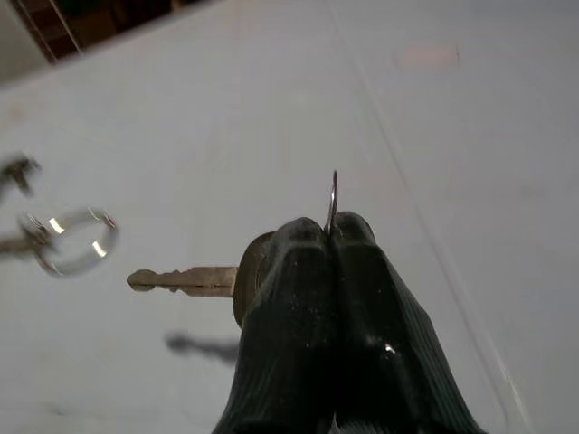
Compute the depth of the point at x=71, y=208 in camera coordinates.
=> 21.5 cm
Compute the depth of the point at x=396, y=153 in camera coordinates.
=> 20.6 cm
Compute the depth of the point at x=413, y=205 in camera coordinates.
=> 17.5 cm
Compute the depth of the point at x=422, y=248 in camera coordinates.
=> 15.7 cm
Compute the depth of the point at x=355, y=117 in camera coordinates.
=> 23.9 cm
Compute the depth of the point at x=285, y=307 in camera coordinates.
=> 6.1 cm
